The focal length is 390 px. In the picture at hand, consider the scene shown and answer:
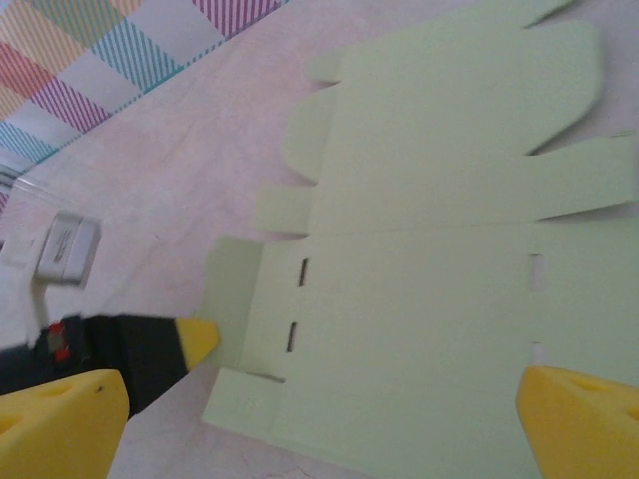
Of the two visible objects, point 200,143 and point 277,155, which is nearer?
point 277,155

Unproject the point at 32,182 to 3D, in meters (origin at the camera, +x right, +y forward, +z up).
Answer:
(-0.514, 0.707, 0.107)

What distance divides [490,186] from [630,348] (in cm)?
10.5

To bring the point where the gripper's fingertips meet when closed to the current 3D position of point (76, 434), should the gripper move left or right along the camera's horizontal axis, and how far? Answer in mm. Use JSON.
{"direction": "left", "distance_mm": 49}

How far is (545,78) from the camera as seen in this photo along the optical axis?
235mm

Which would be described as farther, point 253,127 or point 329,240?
point 253,127

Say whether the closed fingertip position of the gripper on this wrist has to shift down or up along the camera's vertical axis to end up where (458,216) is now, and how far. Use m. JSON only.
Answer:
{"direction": "up", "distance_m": 0.050}

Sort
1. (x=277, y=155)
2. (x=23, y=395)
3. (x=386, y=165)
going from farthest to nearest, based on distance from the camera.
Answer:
(x=277, y=155) > (x=386, y=165) > (x=23, y=395)

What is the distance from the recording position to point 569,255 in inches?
7.62

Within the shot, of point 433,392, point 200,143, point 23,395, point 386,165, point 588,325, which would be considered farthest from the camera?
point 200,143

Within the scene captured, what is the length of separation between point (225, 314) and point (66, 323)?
110 mm

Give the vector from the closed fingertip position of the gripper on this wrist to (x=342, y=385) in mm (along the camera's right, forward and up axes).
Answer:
(15, 136, -50)

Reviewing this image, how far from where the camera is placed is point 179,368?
9.52 inches

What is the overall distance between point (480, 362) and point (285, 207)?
16.9 cm

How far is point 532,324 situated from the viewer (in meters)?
0.191

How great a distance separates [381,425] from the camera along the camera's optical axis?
21.3cm

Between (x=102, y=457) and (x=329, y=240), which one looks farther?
(x=329, y=240)

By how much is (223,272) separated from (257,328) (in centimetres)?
5.3

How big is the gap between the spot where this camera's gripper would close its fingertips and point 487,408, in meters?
0.135

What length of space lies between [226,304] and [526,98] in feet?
0.806

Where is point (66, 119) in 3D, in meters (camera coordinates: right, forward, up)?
(-0.419, 0.656, 0.205)

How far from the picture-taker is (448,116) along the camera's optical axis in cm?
26.4

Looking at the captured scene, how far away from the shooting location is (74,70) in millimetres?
567

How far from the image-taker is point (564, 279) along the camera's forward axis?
19.1cm

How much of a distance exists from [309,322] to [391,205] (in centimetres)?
9.5

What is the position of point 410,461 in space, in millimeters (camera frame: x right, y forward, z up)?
(49, 198, -112)

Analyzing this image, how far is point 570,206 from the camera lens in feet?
0.662
